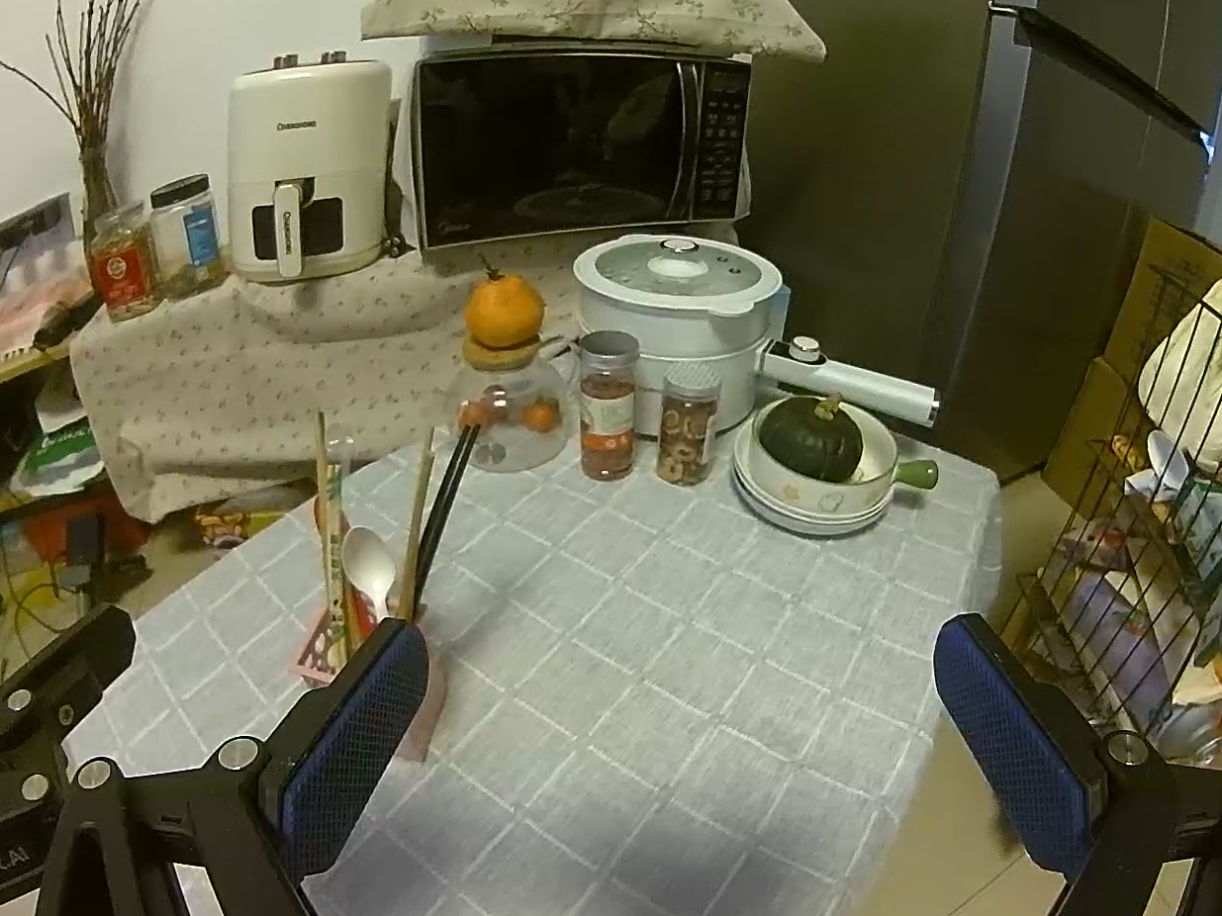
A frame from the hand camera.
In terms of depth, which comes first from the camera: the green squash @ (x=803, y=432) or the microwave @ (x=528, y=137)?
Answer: the green squash
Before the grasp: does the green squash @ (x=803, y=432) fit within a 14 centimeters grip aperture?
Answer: yes
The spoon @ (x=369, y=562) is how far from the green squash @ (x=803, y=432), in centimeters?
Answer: about 38.7 centimeters
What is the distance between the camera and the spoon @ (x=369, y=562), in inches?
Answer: about 13.9 inches
